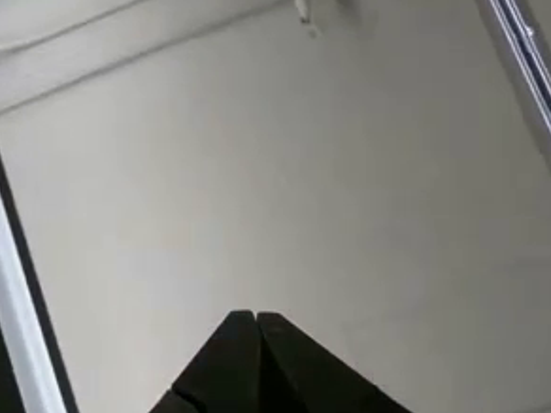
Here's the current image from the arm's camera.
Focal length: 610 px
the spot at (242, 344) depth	0.089 m
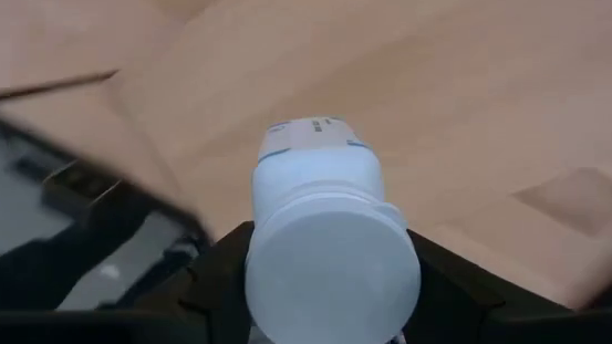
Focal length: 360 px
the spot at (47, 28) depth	0.279 m
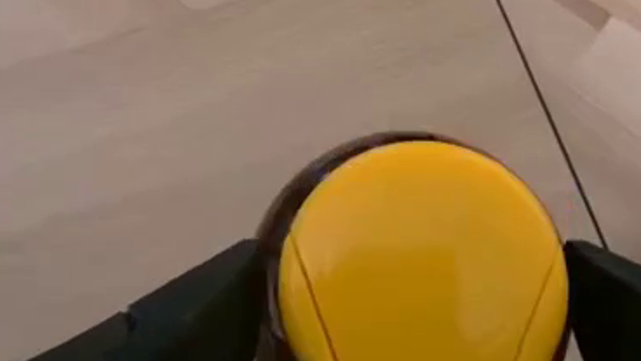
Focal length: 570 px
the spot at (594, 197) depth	0.269 m
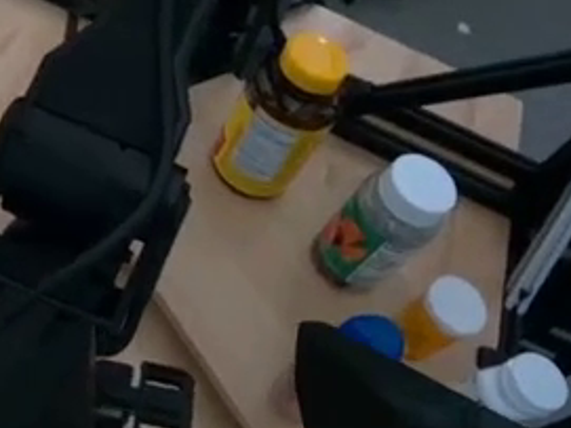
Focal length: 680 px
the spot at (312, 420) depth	0.099 m
